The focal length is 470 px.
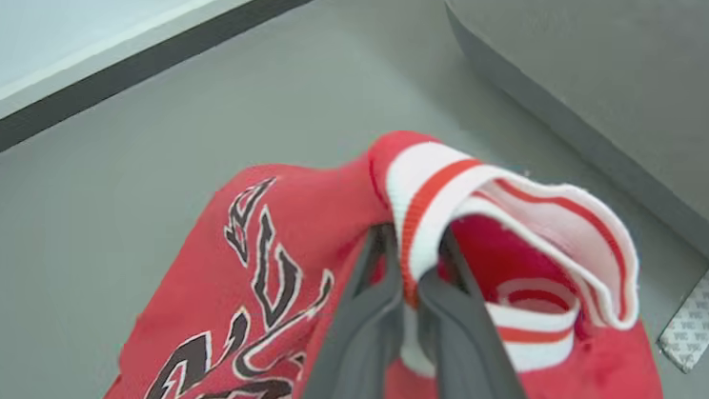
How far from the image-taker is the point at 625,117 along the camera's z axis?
0.394 metres

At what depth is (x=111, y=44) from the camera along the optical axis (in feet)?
1.768

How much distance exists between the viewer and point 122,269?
0.487 metres

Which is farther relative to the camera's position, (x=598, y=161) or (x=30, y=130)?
(x=30, y=130)

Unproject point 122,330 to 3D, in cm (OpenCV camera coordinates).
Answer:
(-21.8, 12.4, 45.7)

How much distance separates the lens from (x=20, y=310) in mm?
468

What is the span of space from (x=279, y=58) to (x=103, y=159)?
0.801 ft

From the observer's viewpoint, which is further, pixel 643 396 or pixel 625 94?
pixel 625 94

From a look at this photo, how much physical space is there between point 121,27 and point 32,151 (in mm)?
175

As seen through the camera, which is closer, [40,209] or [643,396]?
[643,396]

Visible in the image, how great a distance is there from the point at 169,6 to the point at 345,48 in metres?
0.219

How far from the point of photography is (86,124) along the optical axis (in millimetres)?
571

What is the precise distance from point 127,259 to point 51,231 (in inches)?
3.56

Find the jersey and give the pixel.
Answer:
(246, 283)

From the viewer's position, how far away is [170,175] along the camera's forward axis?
538mm

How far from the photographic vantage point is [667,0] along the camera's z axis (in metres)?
0.310

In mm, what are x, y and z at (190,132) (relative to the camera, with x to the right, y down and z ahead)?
(-192, -79, 564)

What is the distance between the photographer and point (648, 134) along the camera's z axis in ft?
1.256
